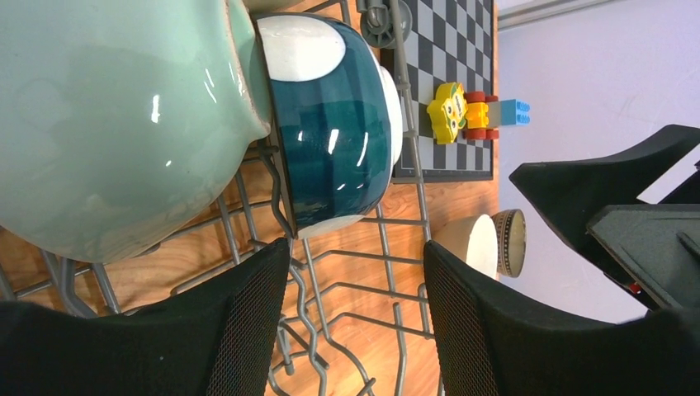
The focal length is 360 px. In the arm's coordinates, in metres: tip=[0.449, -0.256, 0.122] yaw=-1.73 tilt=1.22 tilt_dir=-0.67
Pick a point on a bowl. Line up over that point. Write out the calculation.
Bowl: at (333, 88)
Spot straight below the gripper: (212, 238)
Offset right in the picture ≈ -0.018 m (measured in the arm's xy plane; from this camera angle, the point appears right of the landing spot)
Offset up in the picture ≈ 0.061 m
Picture right, in the arm's axes = (cos(yaw), sin(yaw)) = (cos(-1.73), sin(-1.73)) = (-0.159, -0.987)
Picture up, in the arm's axes = (-sin(yaw), cos(yaw)) = (0.987, -0.159)
Move = offset right × picture right + offset up × picture up = -0.018 × (-0.159, -0.987) + 0.061 × (0.987, -0.159) = (0.063, 0.008) m
New position = tip + move = (0.449, -0.256) + (0.063, 0.008) = (0.512, -0.248) m
Length of the move = √(0.063² + 0.008²) = 0.064 m
Already lined up (within 0.02 m)? 0.064 ≥ 0.02, so no
